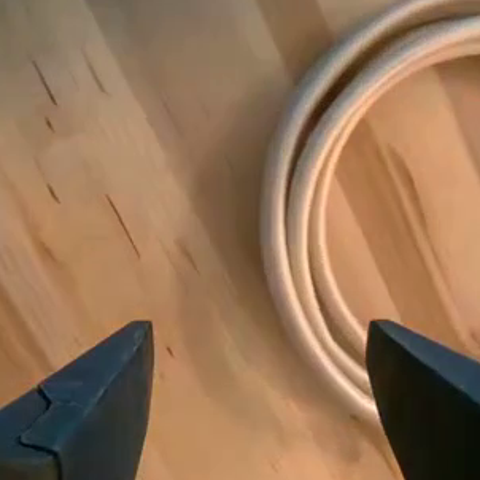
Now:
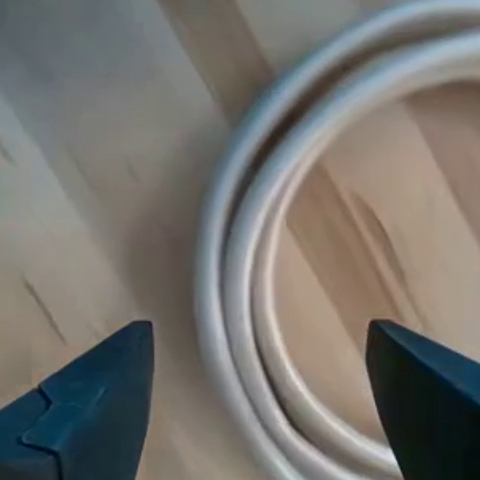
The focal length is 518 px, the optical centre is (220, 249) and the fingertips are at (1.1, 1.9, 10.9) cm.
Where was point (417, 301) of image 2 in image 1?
[432, 239]
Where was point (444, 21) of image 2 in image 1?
[469, 4]
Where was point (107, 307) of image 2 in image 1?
[179, 230]
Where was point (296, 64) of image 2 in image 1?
[350, 33]
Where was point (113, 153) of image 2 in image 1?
[192, 94]
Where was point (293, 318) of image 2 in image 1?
[333, 249]
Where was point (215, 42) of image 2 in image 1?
[285, 8]
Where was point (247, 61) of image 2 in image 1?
[311, 25]
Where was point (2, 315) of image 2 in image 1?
[86, 228]
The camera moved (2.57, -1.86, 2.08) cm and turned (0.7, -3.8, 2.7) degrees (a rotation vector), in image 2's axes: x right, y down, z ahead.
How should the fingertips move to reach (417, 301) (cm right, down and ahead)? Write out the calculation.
Match in image 1: (432, 239)
Lens distortion: small
Without the rotation = (432, 239) rotated by (-0.7, 3.8, -2.7) degrees = (473, 234)
Disparity in y = 234 − 301 = -67 px
Pixels from centre = 234 − 249 = -15 px
Depth = (focal length × move down − pixels from centre × move ahead) / disparity = (518 × (-1.86) − (-15) × 2.08) / (-67) = (-963.48 − (-31.2)) / (-67) = -932.28 / (-67) = 13.9 cm
Right of the camera = (x − centre x) × depth / focal length = (417 − 220) × 13.9 / 518 = 5.3 cm
Down from the camera = (y − centre y) × depth / focal length = (301 − 249) × 13.9 / 518 = 1.4 cm
Offset = (right, down, depth) − fingertips = (5.3, 1.4, 13.9) − (1.1, 1.9, 10.9) = (4.2, -0.5, 3.0) cm
Between the fingers? no
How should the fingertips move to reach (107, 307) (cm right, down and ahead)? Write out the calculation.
Match in image 1: (179, 230)
Lens distortion: small
Without the rotation = (179, 230) rotated by (-0.7, 3.8, -2.7) degrees = (213, 238)
Disparity in x = 213 − 107 = 106 px
Pixels from centre = 213 − 220 = -7 px
Depth = (focal length × move right − pixels from centre × move ahead) / disparity = (518 × 2.57 − (-7) × 2.08) / 106 = (1331.26 − (-14.56)) / 106 = 1345.82 / 106 = 12.7 cm
Right of the camera = (x − centre x) × depth / focal length = (107 − 220) × 12.7 / 518 = -2.8 cm
Down from the camera = (y − centre y) × depth / focal length = (307 − 249) × 12.7 / 518 = 1.4 cm
Offset = (right, down, depth) − fingertips = (-2.8, 1.4, 12.7) − (1.1, 1.9, 10.9) = (-3.9, -0.5, 1.8) cm
Between the fingers? no
